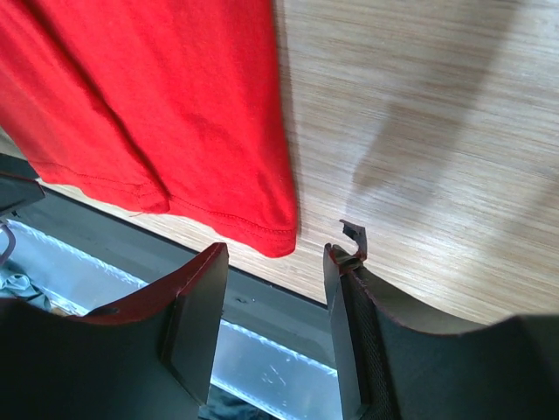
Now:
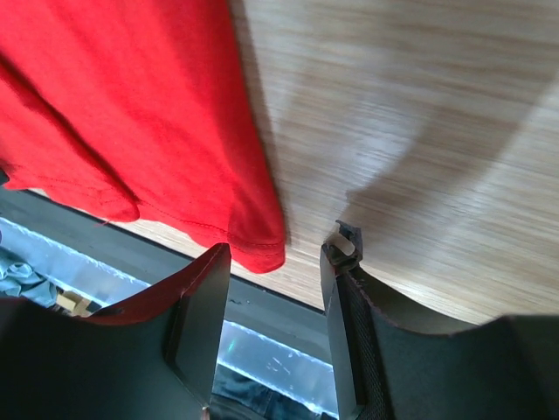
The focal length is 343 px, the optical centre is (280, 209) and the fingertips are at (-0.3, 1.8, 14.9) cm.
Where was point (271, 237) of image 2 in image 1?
[286, 223]
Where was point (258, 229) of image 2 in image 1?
[276, 217]
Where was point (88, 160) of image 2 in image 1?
[134, 157]
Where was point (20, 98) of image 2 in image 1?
[91, 103]
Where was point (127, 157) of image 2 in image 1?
[168, 155]
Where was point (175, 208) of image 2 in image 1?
[204, 200]
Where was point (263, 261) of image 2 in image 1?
[277, 245]
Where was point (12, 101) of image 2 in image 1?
[82, 106]
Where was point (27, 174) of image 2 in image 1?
[68, 173]
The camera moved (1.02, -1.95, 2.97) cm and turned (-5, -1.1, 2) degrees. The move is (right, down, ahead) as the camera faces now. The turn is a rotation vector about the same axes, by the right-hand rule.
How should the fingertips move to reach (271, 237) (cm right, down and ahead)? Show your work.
Match in image 1: (286, 223)
Lens distortion: small
Corrected for the turn = (286, 223) rotated by (5, 1.1, -2) degrees = (293, 193)
Disparity in y = 193 - 237 = -44 px
Pixels from centre = 193 - 209 = -16 px
Depth = (focal length × move down - pixels from centre × move ahead) / disparity = (343 × (-1.95) - (-16) × 2.97) / (-44) = (-668.85 - (-47.52)) / (-44) = -621.33 / (-44) = 14.1 cm
Right of the camera = (x - centre x) × depth / focal length = (271 - 280) × 14.1 / 343 = -0.4 cm
Down from the camera = (y - centre y) × depth / focal length = (237 - 209) × 14.1 / 343 = 1.2 cm
From the fingertips = (right, down, depth) - fingertips = (-0.4, 1.2, 14.1) - (-0.3, 1.8, 14.9) = (-0.1, -0.6, -0.8) cm
Would closing now pinch that exact spot? maybe
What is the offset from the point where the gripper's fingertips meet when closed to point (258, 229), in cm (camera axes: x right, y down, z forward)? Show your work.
Match in image 1: (276, 217)
Lens distortion: small
Corrected for the turn = (276, 217) rotated by (5, 1.1, -2) degrees = (282, 187)
Disparity in y = 187 - 229 = -42 px
Pixels from centre = 187 - 209 = -22 px
Depth = (focal length × move down - pixels from centre × move ahead) / disparity = (343 × (-1.95) - (-22) × 2.97) / (-42) = (-668.85 - (-65.34)) / (-42) = -603.51 / (-42) = 14.4 cm
Right of the camera = (x - centre x) × depth / focal length = (258 - 280) × 14.4 / 343 = -0.9 cm
Down from the camera = (y - centre y) × depth / focal length = (229 - 209) × 14.4 / 343 = 0.8 cm
From the fingertips = (right, down, depth) - fingertips = (-0.9, 0.8, 14.4) - (-0.3, 1.8, 14.9) = (-0.6, -1.0, -0.5) cm
Would closing now pinch that exact spot? maybe
